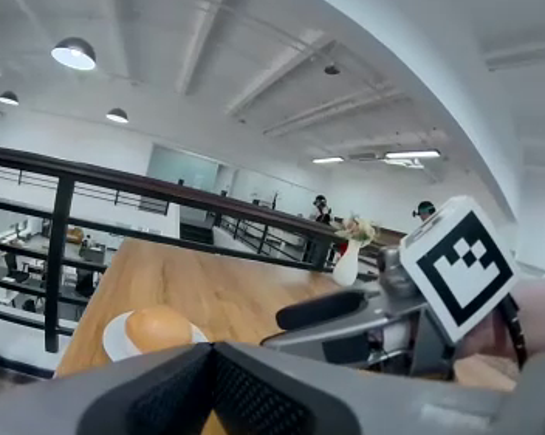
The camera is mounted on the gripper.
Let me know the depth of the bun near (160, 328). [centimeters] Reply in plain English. The bun near (160, 328) sits 24.4 centimeters from the camera.
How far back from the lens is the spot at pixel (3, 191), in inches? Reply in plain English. The distance from the camera to the spot at pixel (3, 191) is 130.5 inches.
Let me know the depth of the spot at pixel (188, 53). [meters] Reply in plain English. The estimated depth of the spot at pixel (188, 53) from the camera is 3.885 meters.
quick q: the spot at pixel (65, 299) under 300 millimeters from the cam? no
